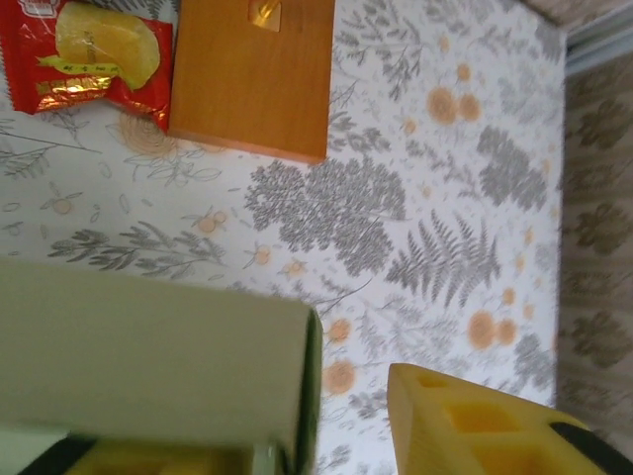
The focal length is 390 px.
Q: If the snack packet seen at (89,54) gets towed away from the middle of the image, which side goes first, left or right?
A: Left
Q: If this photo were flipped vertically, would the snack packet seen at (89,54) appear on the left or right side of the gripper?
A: Left
